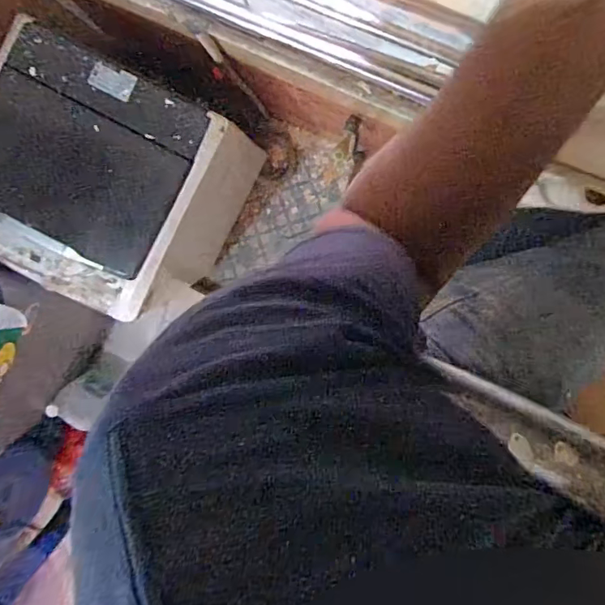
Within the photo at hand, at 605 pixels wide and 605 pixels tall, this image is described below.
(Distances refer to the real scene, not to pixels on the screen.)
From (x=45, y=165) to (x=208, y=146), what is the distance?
405 mm

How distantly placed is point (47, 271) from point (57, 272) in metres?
0.022

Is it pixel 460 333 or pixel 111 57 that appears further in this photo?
pixel 111 57

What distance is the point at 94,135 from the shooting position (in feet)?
3.767

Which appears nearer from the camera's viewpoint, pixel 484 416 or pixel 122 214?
pixel 484 416

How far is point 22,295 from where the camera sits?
1345 millimetres

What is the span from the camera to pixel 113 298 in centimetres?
123.7

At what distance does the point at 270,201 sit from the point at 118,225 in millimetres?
935

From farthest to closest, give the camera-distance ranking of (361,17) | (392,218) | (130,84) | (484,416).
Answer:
1. (130,84)
2. (361,17)
3. (392,218)
4. (484,416)

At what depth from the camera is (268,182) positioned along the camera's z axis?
203.0 cm

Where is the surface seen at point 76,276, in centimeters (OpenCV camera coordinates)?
(-56.0, -8.1, 124.0)

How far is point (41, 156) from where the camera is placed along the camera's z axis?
1154 mm

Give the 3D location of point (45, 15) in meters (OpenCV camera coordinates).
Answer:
(-0.684, -0.773, 1.223)

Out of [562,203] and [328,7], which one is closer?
[328,7]

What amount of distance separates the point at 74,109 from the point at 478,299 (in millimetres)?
1020

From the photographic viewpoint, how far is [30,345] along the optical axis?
56.32 inches

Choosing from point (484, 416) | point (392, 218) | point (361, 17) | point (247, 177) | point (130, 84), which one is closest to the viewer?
point (484, 416)

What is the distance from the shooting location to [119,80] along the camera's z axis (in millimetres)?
1121

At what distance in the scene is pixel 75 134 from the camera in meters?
1.139

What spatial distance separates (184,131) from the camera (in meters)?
1.149

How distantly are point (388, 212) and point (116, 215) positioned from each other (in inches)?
41.31

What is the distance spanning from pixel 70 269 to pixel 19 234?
0.554 ft

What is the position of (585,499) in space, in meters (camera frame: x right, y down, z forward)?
(0.104, 0.069, 0.193)
